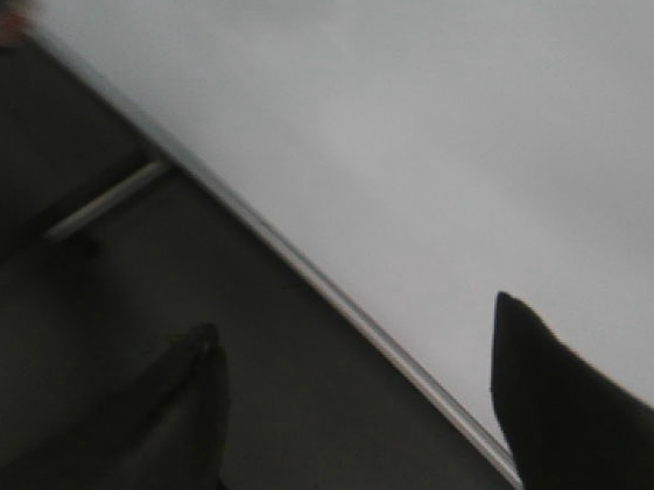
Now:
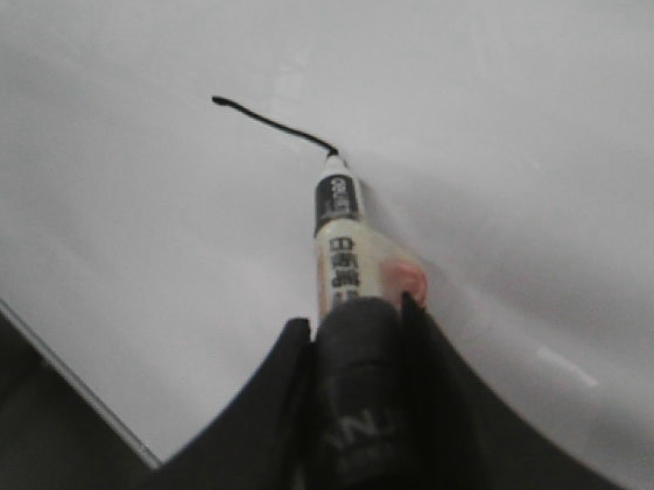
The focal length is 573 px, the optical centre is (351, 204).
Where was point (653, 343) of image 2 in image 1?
out of view
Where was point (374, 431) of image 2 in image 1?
on the gripper
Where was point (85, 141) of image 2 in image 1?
out of view
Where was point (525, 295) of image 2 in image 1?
out of view
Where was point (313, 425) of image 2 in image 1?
on the gripper
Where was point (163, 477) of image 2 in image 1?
on the gripper
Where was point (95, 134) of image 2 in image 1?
out of view
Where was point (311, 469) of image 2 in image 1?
on the gripper
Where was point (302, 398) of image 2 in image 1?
on the gripper
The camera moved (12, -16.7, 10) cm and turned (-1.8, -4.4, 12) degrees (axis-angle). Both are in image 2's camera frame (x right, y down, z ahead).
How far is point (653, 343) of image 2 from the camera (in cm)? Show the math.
In image 1: out of view, so can't triangulate
Depth by eye ~ 16.1 cm
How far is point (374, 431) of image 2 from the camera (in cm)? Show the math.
In image 1: it moves with the camera, so can't triangulate
Depth by eye ~ 7.6 cm
